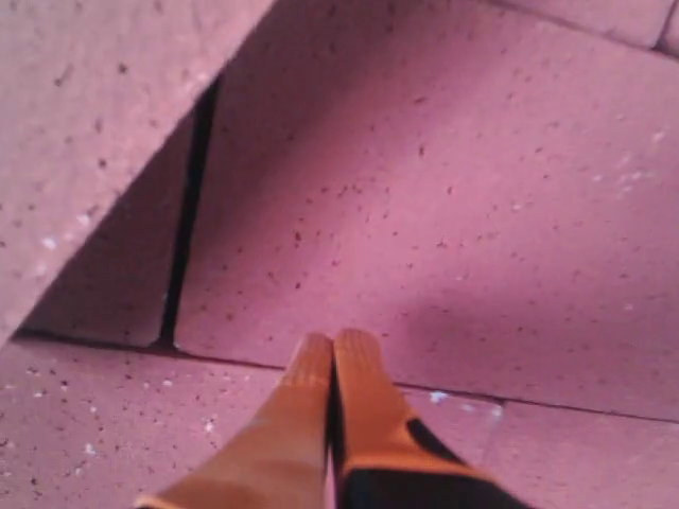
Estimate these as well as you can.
Q1. Along the tool's pointing axis, how far past the tip is the brick seen at (451, 182)? Reply in plain English.
A1. The remaining forward travel before the fingers are even with the brick seen at (451, 182) is 1.7 inches.

Q2. Teleop check: in the wrist view, should I jog up or down to line up with the brick seen at (451, 182), and how far? Reply in plain English.
A2. Relative to where the jaws point in the wrist view, the brick seen at (451, 182) is 1.3 inches up.

Q3. Side offset from my fingertips to the brick seen at (451, 182)? Reply in plain English.
A3. Taken left-right from the claw, the brick seen at (451, 182) is located 1.3 inches to the right.

